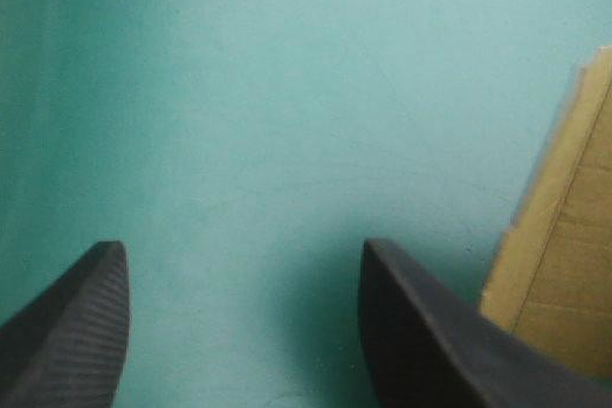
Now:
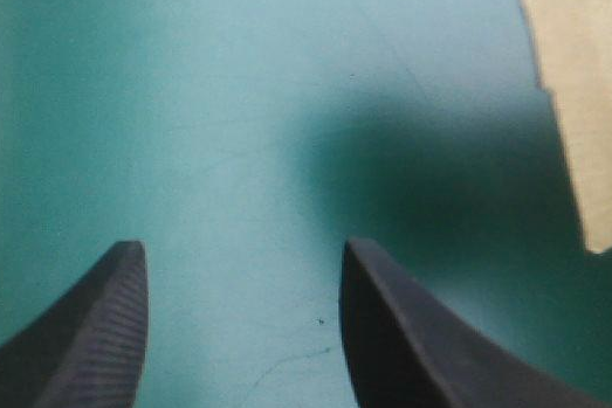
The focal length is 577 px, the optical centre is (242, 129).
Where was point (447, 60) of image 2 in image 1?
[452, 130]
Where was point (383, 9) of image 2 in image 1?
[397, 76]
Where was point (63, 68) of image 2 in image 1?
[101, 90]
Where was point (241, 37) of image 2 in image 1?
[267, 84]
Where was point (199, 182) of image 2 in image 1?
[216, 214]
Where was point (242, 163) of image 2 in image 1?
[257, 201]
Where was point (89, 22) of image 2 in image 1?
[129, 51]
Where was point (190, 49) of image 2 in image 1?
[219, 89]
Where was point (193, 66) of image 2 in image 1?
[220, 104]
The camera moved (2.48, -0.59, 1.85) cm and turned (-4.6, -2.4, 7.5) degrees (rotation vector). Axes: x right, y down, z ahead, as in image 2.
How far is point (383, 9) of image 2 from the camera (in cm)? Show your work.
Same point in image 1: (397, 76)
Lens distortion: small
Corrected for the turn = (397, 76) rotated by (4.6, 2.4, -7.5) degrees = (414, 6)
Shift in x = 414 - 383 = 31 px
Pixels from centre = 414 - 242 = 172 px
Depth = (focal length × move right - pixels from centre × move ahead) / shift = (577 × 2.48 - 172 × 1.85) / 31 = (1430.96 - 318.2) / 31 = 1112.76 / 31 = 35.9 cm
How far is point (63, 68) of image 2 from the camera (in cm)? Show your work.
Same point in image 1: (101, 90)
Lens distortion: small
Corrected for the turn = (101, 90) rotated by (4.6, 2.4, -7.5) degrees = (118, 61)
Shift in x = 118 - 63 = 55 px
Pixels from centre = 118 - 242 = -124 px
Depth = (focal length × move right - pixels from centre × move ahead) / shift = (577 × 2.48 - (-124) × 1.85) / 55 = (1430.96 - (-229.4)) / 55 = 1660.36 / 55 = 30.2 cm
